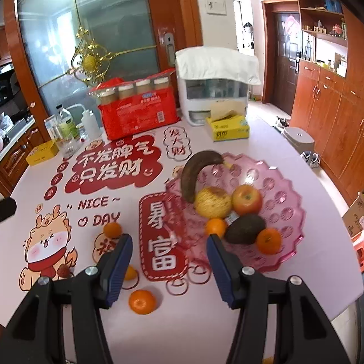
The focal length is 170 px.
Q1. How much distance separates the camera from the plate at pixel (274, 196)? A rough figure will do. Don't use digits.
A1. thirty-four centimetres

Q2. I need to know if point (116, 257) is closer than 4 centimetres to the camera. (yes/no)
A2. no

Q3. Is point (132, 118) less than 110 centimetres from the camera? (yes/no)
A3. yes

Q4. What distance is point (282, 155) from the camera at? A rough figure will do. Don't use digits.
A4. forty-nine centimetres

Q5. Say how far the plate at pixel (274, 196) is from point (149, 164). A rough figure will do. Don't use digits.
A5. thirty-five centimetres

Q6. Point (149, 164) — depth? A rough figure will do. Don't use digits.
A6. forty-nine centimetres

Q7. distance from camera to point (69, 124)? A rough figure will do. Don't use digits.
A7. sixty-one centimetres

Q8. Can you tell how far point (238, 117) is from the camera? A rough figure will do. Don't use digits.
A8. fifty-three centimetres

